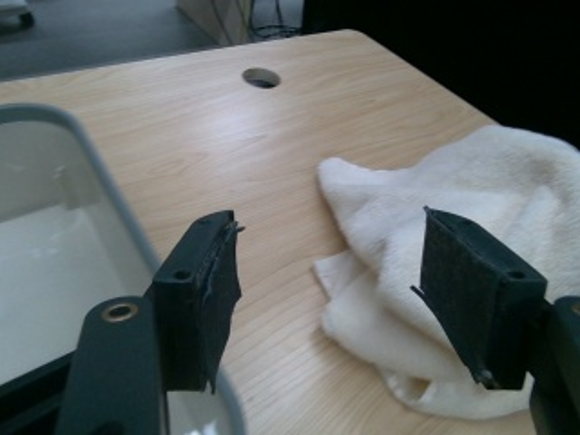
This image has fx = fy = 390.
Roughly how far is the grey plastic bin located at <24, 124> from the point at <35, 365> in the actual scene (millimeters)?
A string stretched from the grey plastic bin located at <24, 124> to the point at <35, 365> would measure 154 mm.

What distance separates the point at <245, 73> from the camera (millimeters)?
The point at <245, 73> is at a depth of 503 mm.

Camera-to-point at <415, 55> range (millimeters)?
Measured from the camera, the point at <415, 55> is 1403 mm away.

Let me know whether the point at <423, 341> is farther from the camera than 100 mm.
Yep.

